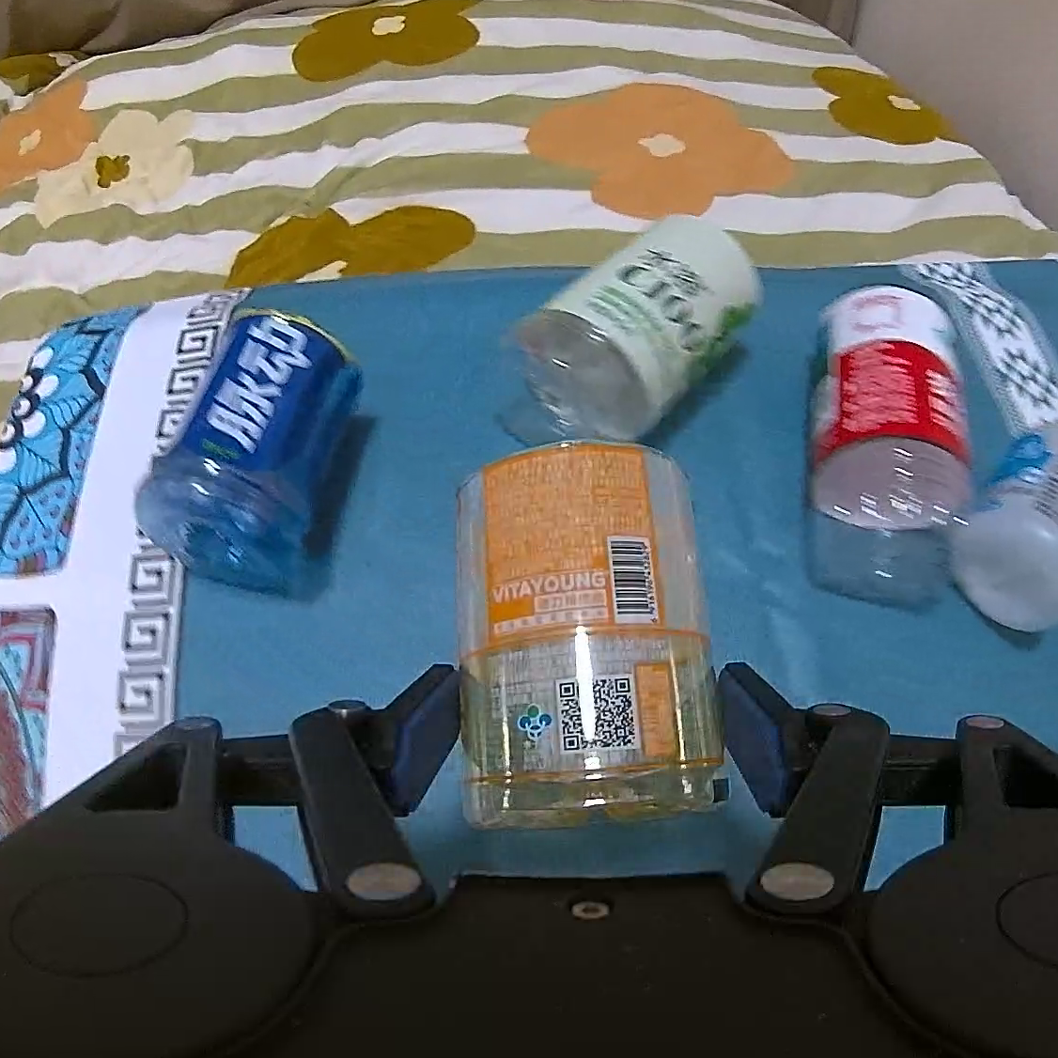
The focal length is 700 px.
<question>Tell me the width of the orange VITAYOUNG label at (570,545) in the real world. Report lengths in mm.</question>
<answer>34 millimetres.</answer>
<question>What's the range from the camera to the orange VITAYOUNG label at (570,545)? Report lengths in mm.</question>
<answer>138 millimetres.</answer>
